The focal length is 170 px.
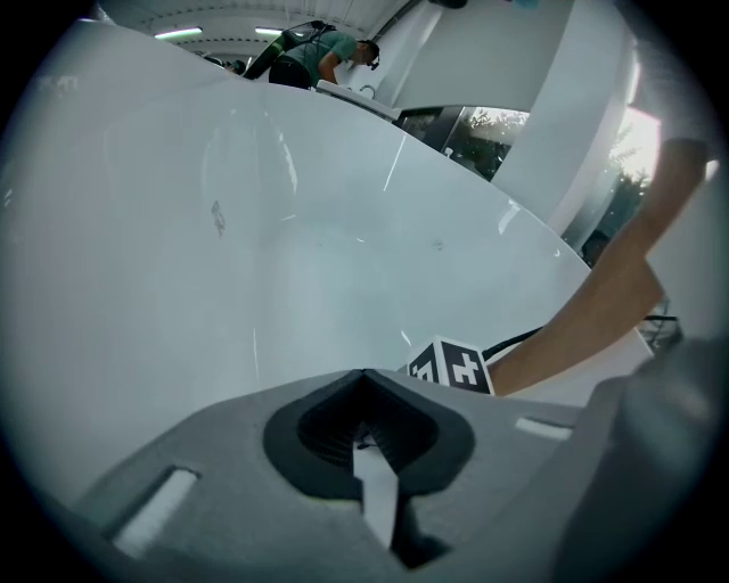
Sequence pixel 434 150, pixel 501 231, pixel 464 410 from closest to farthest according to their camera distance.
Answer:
pixel 464 410 < pixel 501 231 < pixel 434 150

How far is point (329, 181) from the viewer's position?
655 mm

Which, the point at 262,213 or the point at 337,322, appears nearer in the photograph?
the point at 337,322

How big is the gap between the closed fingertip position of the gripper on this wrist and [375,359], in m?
0.284

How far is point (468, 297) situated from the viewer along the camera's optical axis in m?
0.355

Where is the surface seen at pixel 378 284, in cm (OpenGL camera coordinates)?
(4.7, 1.5, -54.0)

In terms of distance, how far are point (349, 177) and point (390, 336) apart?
0.667 meters

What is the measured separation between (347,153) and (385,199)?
288mm

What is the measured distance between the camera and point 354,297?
47.9 centimetres

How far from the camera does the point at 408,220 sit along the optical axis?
543 mm

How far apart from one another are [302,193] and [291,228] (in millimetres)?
161

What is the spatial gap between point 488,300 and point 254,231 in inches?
25.94

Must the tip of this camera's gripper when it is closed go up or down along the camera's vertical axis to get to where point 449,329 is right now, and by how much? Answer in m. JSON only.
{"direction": "down", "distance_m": 0.041}

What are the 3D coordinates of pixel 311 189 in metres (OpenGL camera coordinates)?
(-0.216, 0.411, -0.636)

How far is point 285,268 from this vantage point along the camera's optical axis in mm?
475

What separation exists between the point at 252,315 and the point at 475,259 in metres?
0.524

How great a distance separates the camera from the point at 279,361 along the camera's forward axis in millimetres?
301

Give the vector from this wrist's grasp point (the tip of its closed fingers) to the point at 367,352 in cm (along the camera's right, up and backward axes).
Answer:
(0.0, -9.3, -26.9)

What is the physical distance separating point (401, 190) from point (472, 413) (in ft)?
2.225

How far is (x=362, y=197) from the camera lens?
0.679m

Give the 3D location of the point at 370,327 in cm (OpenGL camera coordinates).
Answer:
(1.7, -9.8, -42.5)

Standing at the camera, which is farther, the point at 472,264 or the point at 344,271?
the point at 344,271

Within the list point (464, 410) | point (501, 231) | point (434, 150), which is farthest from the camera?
point (434, 150)

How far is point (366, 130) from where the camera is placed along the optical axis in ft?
1.985

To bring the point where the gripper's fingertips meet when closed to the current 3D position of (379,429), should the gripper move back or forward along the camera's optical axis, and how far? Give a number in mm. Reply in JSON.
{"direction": "back", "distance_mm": 24}

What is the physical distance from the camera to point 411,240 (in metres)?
0.522

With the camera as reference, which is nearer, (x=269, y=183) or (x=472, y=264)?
(x=472, y=264)
